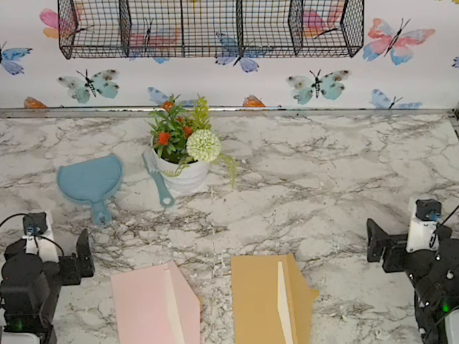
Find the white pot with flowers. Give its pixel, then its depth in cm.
(181, 138), 98.8 cm
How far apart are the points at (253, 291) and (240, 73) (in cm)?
52.0
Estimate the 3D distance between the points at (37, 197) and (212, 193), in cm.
37.7
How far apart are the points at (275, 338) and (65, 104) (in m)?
0.76
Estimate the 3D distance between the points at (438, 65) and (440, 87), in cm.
6.4
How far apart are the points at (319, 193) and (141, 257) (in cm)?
40.7
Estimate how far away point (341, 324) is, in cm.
90.5
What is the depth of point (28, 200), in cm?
107.9
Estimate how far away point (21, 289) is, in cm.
68.3
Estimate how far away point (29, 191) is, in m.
1.09
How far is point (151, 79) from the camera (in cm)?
120.8
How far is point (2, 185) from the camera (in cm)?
110.1
